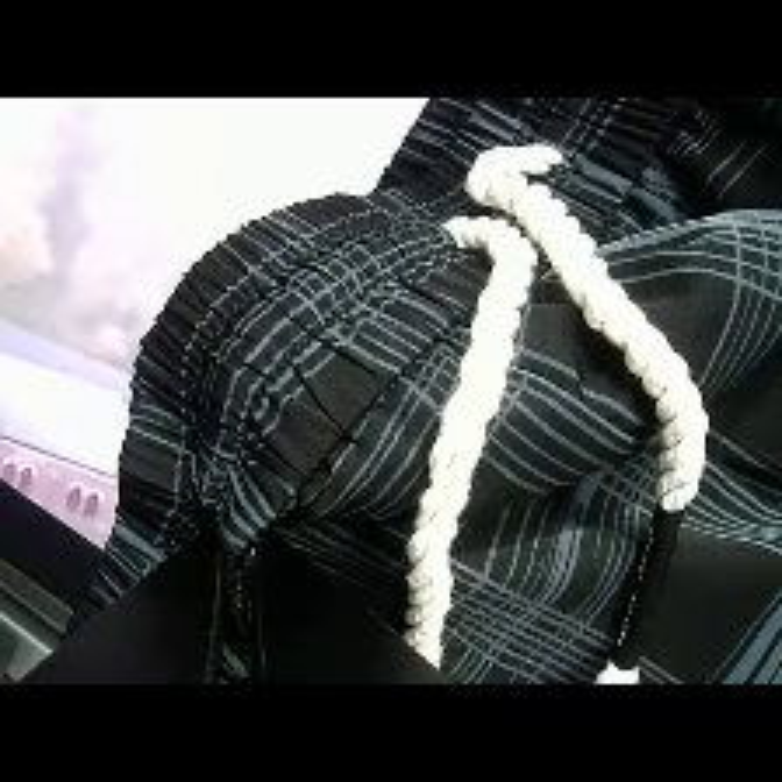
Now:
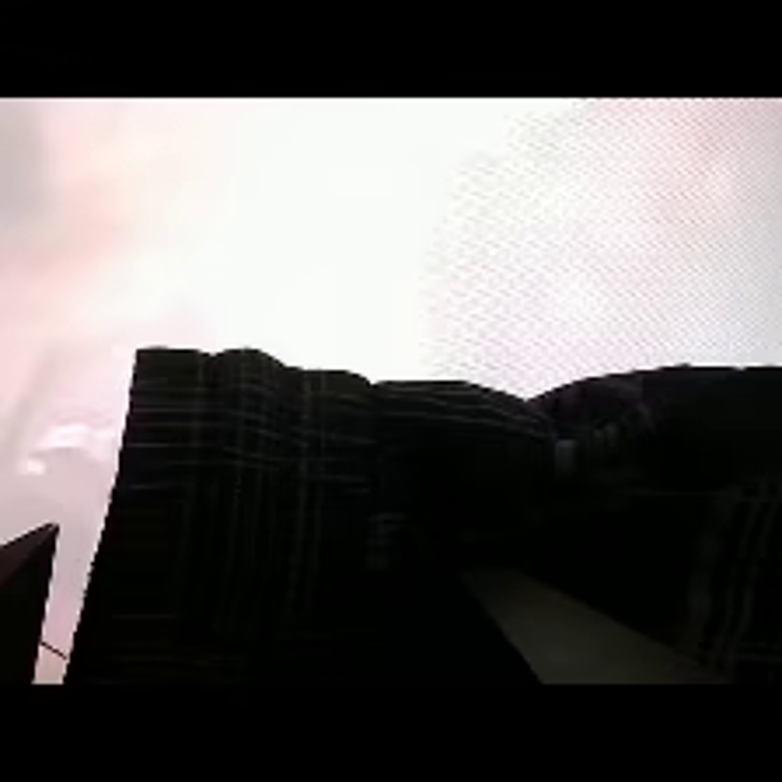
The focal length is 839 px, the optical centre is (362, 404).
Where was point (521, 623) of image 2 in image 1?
on the gripper
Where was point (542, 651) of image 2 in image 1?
on the gripper
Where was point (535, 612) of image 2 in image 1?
on the gripper
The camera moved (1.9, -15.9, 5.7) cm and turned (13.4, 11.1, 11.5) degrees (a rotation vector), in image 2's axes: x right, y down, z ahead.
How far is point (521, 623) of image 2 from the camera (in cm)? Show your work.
In image 1: it moves with the camera, so can't triangulate
Depth ≈ 11.8 cm
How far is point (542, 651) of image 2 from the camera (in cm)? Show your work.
In image 1: it moves with the camera, so can't triangulate
Depth ≈ 11.1 cm
